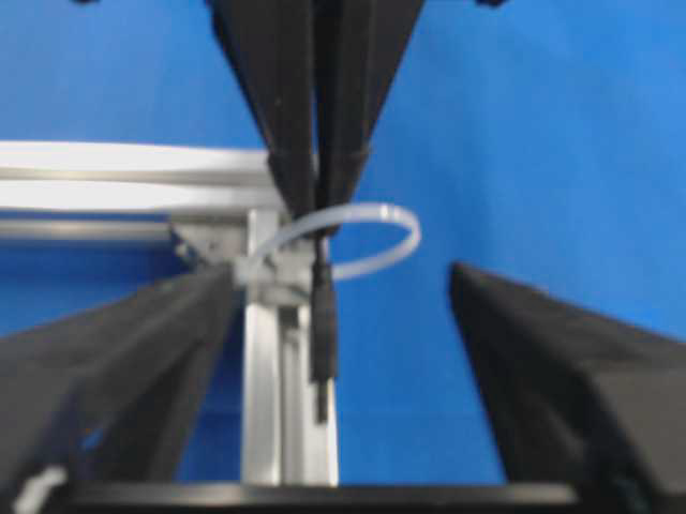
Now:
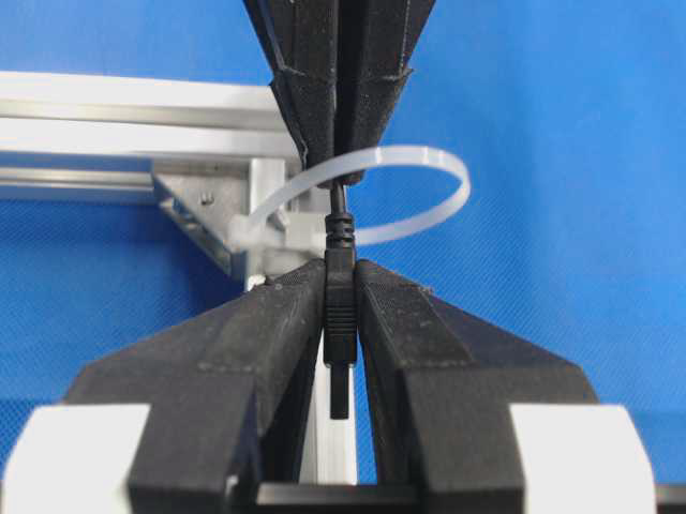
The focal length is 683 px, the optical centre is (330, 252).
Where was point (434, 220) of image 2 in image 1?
[397, 259]
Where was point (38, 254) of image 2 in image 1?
[69, 291]
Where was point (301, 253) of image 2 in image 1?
[291, 288]
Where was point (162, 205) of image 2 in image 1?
[176, 249]
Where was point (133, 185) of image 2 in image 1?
[151, 233]
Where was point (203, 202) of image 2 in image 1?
[210, 247]
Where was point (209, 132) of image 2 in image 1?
[215, 189]
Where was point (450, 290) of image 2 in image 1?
[417, 321]
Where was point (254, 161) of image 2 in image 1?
[252, 212]
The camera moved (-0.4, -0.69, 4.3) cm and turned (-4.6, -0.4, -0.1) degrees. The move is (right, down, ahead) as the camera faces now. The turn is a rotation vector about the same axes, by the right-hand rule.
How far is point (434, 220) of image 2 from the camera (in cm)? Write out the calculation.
In image 1: (397, 259)
Lens distortion: small
Corrected for the turn = (397, 259) rotated by (4.6, 0.4, 0.1) degrees = (402, 204)
Disparity in x = 402 - 434 = -32 px
Pixels from centre = 402 - 330 = 72 px
Depth = (focal length × move right - pixels from centre × move ahead) / disparity = (683 × (-0.4) - 72 × 4.3) / (-32) = (-273.2 - 309.6) / (-32) = -582.8 / (-32) = 18.2 cm
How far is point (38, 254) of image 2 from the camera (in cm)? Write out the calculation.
In image 1: (69, 291)
Lens distortion: small
Corrected for the turn = (69, 291) rotated by (4.6, 0.4, 0.1) degrees = (75, 236)
Disparity in x = 75 - 38 = 37 px
Pixels from centre = 75 - 330 = -255 px
Depth = (focal length × move right - pixels from centre × move ahead) / disparity = (683 × (-0.4) - (-255) × 4.3) / 37 = (-273.2 - (-1096.5)) / 37 = 823.3 / 37 = 22.3 cm
